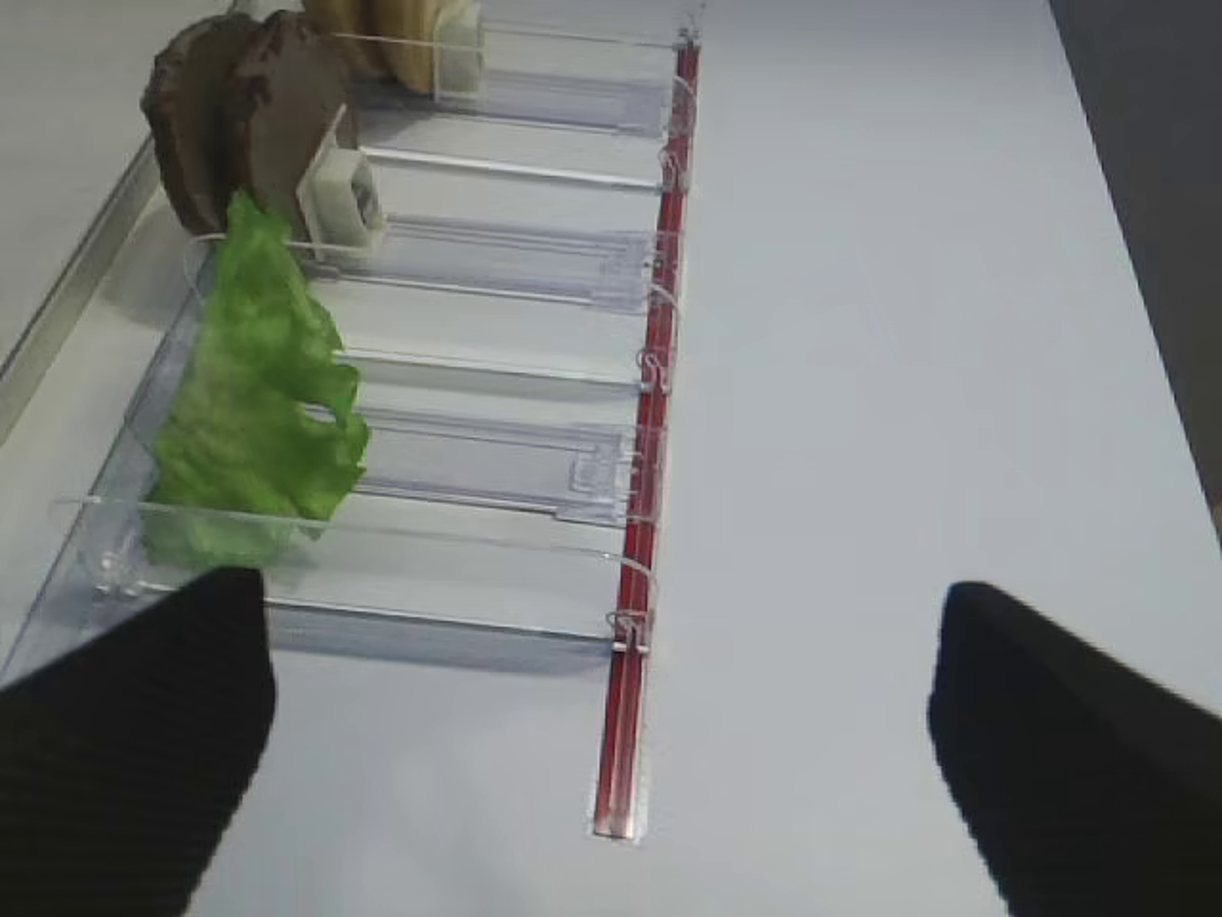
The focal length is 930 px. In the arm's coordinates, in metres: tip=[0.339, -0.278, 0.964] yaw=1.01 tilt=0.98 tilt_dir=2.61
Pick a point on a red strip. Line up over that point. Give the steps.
Red strip: pixel (625, 692)
Where the gripper would land: (639, 864)
Error right in the image ≈ -0.003 m
Error up in the image ≈ 0.049 m
Image right, in the arm's axes = (cos(yaw), sin(yaw)) = (cos(1.01), sin(1.01)) = (0.532, 0.847)
Image up, in the arm's axes = (-sin(yaw), cos(yaw)) = (-0.847, 0.532)
Move = error right × image right + error up × image up = -0.003 × (0.532, 0.847) + 0.049 × (-0.847, 0.532) = (-0.043, 0.024) m
Goal = tip + move = (0.339, -0.278) + (-0.043, 0.024) = (0.296, -0.254) m
Distance to move = √((-0.043)² + 0.024²) = 0.049 m
Lined up already (within 0.02 m)? 0.049 ≥ 0.02, so no
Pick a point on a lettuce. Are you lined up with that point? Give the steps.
Lettuce: pixel (239, 447)
Where the gripper would land: (639, 864)
Error right in the image ≈ -0.118 m
Error up in the image ≈ 0.109 m
Image right, in the arm's axes = (cos(yaw), sin(yaw)) = (cos(1.01), sin(1.01)) = (0.532, 0.847)
Image up, in the arm's axes = (-sin(yaw), cos(yaw)) = (-0.847, 0.532)
Move = error right × image right + error up × image up = -0.118 × (0.532, 0.847) + 0.109 × (-0.847, 0.532) = (-0.155, -0.042) m
Goal = tip + move = (0.339, -0.278) + (-0.155, -0.042) = (0.184, -0.320) m
Distance to move = √((-0.155)² + (-0.042)²) = 0.161 m
Lined up (within 0.02 m)? 0.161 ≥ 0.02, so no
